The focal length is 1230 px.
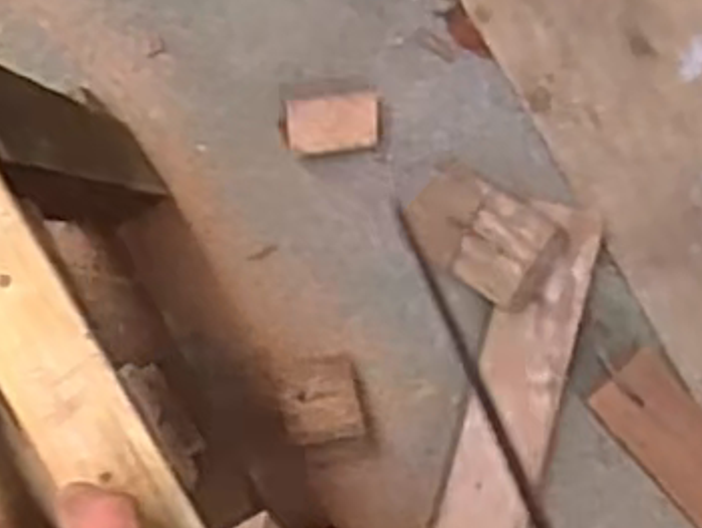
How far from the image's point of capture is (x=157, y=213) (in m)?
0.83

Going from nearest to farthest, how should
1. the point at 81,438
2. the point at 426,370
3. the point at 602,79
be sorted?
the point at 81,438 < the point at 602,79 < the point at 426,370

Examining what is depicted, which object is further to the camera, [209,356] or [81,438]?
[209,356]

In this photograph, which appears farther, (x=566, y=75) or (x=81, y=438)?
(x=566, y=75)

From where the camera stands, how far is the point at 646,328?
0.84 metres

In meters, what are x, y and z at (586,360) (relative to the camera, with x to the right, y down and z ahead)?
(0.160, 0.065, 0.836)

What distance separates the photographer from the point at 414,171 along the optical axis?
839 mm

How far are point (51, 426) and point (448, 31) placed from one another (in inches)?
19.55

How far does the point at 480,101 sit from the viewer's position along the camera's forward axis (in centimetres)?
84.8

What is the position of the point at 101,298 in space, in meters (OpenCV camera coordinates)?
(-0.145, 0.020, 0.714)

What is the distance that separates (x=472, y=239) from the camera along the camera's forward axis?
785 millimetres

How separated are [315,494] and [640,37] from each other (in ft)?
1.22

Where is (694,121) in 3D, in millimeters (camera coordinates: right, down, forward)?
(201, -83, 721)

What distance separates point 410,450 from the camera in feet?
2.78

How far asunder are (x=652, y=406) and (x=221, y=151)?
334mm

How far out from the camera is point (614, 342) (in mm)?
841

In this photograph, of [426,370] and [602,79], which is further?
[426,370]

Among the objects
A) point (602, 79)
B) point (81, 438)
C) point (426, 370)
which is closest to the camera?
point (81, 438)

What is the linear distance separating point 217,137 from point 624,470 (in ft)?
1.18

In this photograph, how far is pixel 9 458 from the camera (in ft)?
1.45

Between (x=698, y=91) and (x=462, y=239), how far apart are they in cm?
17.4

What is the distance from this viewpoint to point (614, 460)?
84.0 centimetres

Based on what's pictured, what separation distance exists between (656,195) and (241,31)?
30.0 centimetres
